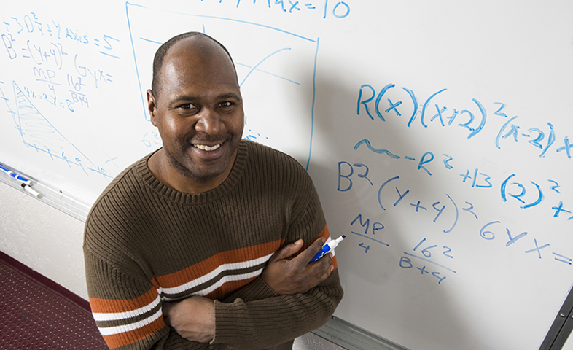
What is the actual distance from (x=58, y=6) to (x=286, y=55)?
750 millimetres

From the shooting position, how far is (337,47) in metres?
0.79

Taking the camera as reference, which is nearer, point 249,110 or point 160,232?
point 160,232

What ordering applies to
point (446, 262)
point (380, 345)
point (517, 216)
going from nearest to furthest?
point (517, 216), point (446, 262), point (380, 345)

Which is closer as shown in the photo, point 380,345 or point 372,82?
point 372,82

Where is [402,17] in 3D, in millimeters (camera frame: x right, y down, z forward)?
(211, -286, 702)

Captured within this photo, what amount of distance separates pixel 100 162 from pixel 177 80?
85 centimetres

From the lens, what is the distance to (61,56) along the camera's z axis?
1.22 m

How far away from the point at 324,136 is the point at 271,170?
5.9 inches

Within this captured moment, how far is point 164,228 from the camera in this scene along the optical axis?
0.84m

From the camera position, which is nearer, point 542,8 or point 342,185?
point 542,8

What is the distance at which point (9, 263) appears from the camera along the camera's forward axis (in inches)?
87.4

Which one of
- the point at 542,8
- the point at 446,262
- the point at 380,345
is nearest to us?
the point at 542,8

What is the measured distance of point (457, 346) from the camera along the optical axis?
3.40ft

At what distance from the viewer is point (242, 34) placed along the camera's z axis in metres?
0.88

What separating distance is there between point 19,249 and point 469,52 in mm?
2338

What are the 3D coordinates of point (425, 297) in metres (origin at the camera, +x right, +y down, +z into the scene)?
(0.36, 0.32, 1.00)

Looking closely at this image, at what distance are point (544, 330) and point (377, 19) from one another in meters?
0.79

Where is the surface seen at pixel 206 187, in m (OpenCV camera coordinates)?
(-0.17, 0.03, 0.85)

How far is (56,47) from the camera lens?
3.96 feet

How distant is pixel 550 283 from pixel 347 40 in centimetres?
66

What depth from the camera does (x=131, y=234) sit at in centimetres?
80

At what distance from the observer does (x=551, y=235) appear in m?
0.76
